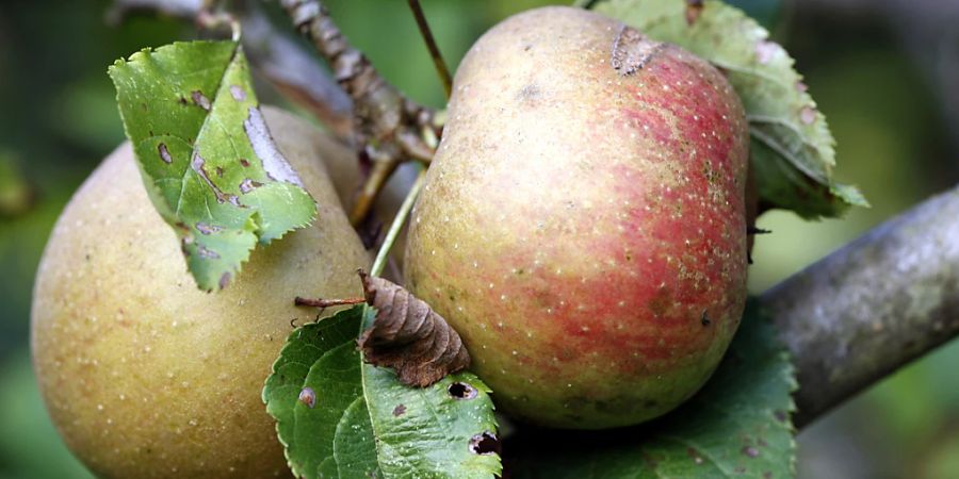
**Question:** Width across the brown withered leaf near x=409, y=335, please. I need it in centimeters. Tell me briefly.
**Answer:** My estimate is 1.3 centimetres.

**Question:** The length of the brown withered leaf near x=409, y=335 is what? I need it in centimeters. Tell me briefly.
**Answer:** It measures roughly 2.2 centimetres.

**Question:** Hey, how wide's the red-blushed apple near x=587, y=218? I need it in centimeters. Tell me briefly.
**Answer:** I'd estimate 7.0 centimetres.

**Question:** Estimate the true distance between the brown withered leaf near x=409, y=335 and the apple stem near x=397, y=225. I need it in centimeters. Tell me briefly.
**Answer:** My estimate is 3.0 centimetres.

